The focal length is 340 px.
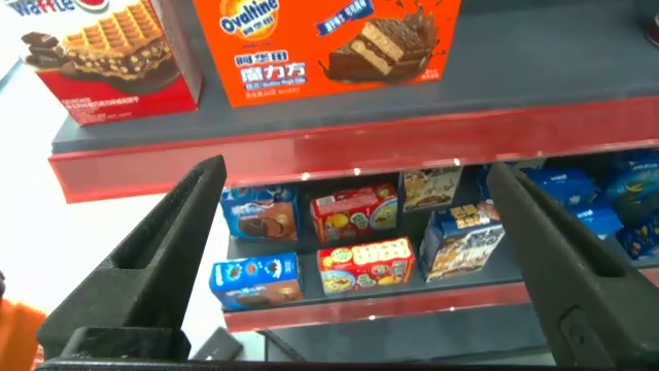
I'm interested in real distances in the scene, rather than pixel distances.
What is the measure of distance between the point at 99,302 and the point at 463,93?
0.869ft

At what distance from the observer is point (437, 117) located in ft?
0.835

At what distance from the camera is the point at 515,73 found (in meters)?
0.275

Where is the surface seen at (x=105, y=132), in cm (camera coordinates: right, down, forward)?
(-17.7, -4.4, 26.3)

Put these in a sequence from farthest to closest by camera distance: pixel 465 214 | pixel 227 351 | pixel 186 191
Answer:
1. pixel 227 351
2. pixel 465 214
3. pixel 186 191

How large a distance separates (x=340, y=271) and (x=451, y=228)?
18.2 centimetres

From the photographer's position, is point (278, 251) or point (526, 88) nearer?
point (526, 88)

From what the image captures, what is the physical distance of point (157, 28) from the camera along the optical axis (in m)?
0.219

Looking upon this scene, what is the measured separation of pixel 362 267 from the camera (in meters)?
0.532

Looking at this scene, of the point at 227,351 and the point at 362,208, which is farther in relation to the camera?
the point at 227,351

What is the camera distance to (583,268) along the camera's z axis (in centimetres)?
7.9

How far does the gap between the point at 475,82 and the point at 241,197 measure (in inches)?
17.46

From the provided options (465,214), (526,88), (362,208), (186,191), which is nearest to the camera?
(186,191)

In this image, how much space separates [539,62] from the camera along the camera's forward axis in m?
0.284

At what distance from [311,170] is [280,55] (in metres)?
0.088

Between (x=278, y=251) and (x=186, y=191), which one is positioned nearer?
(x=186, y=191)

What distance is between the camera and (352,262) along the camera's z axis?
529 millimetres

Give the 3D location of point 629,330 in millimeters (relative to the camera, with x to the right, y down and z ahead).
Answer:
(60, 29, 67)

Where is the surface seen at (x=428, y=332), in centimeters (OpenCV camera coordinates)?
(25.6, 37.3, 86.5)

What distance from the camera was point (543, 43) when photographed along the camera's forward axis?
300 mm

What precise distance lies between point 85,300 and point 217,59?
7.99 inches

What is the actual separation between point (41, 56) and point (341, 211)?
0.453m

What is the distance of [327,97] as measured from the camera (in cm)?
27.0
